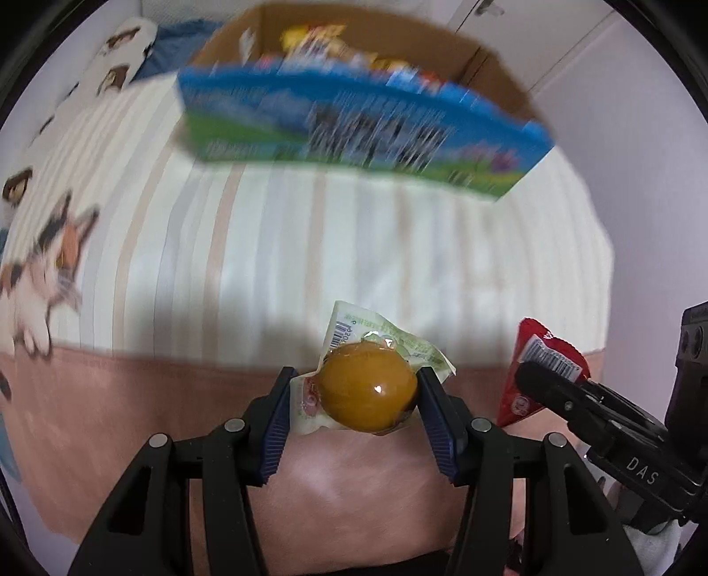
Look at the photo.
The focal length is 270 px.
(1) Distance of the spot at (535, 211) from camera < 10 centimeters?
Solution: No
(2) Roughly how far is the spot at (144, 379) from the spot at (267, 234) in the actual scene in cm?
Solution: Roughly 17.6 centimeters
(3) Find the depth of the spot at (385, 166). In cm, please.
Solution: Roughly 25.6 centimeters
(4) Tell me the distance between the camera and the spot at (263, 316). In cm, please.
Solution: Roughly 21.7 centimeters
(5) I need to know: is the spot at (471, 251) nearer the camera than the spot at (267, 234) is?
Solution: No
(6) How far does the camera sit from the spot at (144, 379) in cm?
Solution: Roughly 17.9 centimeters
